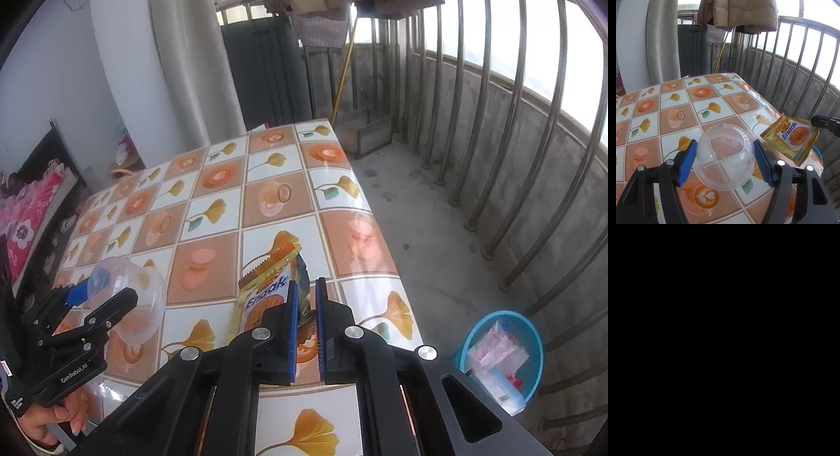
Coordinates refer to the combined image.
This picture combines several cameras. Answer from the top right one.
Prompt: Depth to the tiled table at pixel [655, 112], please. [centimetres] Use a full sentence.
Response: The tiled table at pixel [655, 112] has a depth from the camera of 24.8 cm.

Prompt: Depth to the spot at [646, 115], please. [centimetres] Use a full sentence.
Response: The spot at [646, 115] has a depth from the camera of 23.3 cm.

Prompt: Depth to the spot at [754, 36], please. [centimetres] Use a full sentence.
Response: The spot at [754, 36] has a depth from the camera of 104.7 cm.

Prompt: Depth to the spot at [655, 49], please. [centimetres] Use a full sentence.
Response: The spot at [655, 49] has a depth from the camera of 51.4 cm.

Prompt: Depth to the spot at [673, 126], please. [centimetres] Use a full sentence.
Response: The spot at [673, 126] has a depth from the camera of 22.2 cm.

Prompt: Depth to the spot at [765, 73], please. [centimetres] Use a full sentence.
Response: The spot at [765, 73] has a depth from the camera of 108.2 cm.

